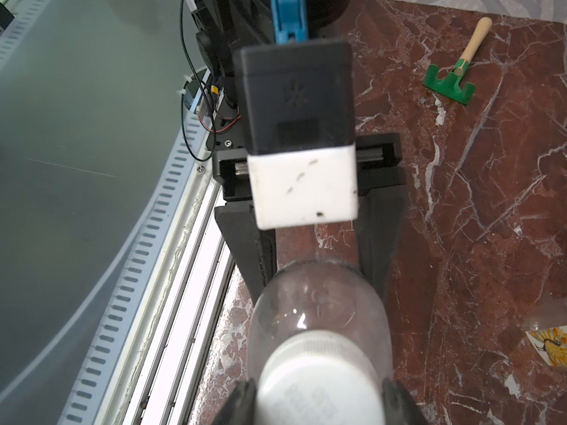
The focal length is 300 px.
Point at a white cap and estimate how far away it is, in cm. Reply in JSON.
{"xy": [319, 410], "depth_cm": 8.5}
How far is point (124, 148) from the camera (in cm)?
45.1
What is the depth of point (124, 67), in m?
0.505
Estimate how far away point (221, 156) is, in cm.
16.4
